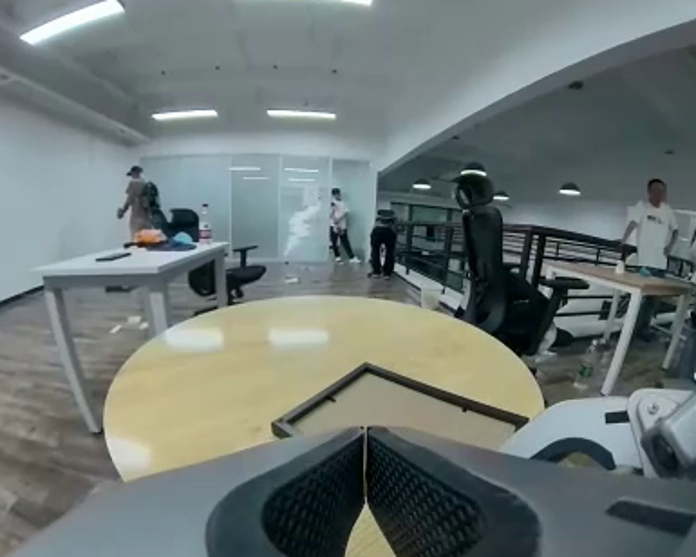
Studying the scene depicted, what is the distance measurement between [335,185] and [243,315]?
223.64 inches

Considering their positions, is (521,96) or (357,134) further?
(357,134)

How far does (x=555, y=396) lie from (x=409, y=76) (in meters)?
4.983

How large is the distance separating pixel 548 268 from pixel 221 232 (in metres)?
5.909

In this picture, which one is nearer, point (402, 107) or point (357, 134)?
point (402, 107)

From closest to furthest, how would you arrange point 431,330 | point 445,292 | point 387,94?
1. point 431,330
2. point 445,292
3. point 387,94

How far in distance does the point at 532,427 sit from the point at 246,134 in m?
6.555

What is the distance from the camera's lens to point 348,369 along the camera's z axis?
356mm

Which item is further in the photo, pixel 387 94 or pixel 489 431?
pixel 387 94

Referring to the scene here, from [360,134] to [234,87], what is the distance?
2.820m

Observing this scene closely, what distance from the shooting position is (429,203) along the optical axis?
622.7cm

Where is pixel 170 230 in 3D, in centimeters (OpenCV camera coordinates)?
(-155.3, -43.1, 217.5)

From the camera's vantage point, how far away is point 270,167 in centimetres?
559.1

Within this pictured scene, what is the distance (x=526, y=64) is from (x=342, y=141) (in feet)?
14.644

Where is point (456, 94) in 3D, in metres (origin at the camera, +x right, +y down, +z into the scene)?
(1.224, -2.149, 2.714)

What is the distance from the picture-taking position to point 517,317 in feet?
3.698

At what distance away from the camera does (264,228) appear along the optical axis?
19.172ft

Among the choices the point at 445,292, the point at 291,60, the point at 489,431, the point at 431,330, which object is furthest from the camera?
the point at 291,60

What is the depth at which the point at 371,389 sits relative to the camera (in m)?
0.302

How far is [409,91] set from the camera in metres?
4.074

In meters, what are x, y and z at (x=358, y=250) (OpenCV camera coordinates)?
(0.245, -0.644, 6.211)

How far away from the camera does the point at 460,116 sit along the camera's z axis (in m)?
2.688

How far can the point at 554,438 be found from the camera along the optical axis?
11.2cm
